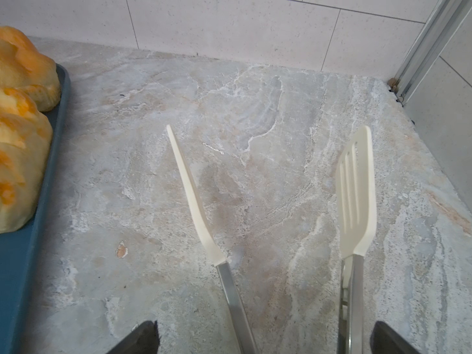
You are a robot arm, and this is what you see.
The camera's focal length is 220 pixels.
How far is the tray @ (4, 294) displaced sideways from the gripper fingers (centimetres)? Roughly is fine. Left 16 cm.
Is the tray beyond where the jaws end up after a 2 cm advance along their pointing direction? Yep.
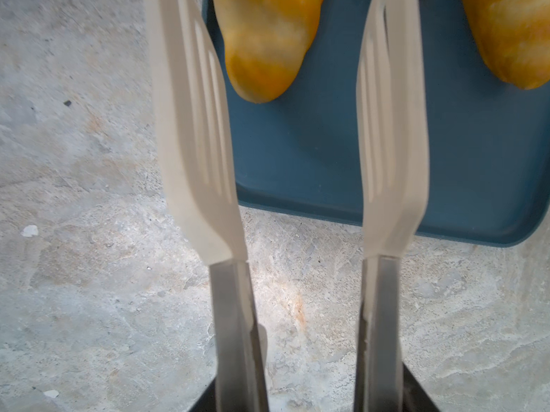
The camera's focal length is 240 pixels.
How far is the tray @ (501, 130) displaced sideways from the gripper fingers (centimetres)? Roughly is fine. Right 15 cm.
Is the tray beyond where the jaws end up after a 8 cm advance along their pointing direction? Yep.
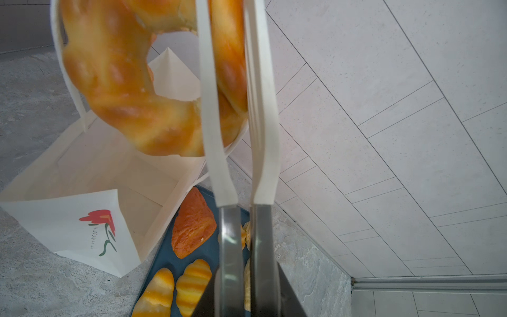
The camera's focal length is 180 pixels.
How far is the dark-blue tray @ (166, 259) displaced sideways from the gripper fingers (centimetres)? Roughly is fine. Left 15 cm.
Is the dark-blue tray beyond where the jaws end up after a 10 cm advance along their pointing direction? Yep.
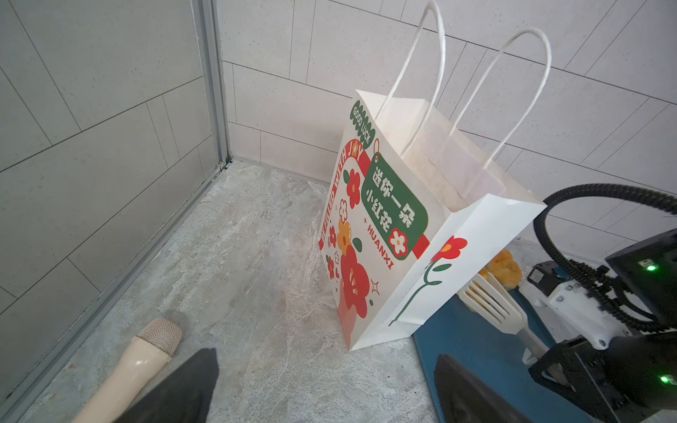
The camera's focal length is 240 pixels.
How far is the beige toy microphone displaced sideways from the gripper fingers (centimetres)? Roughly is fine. Left 21 cm.
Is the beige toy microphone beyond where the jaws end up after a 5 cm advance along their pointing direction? Yep.
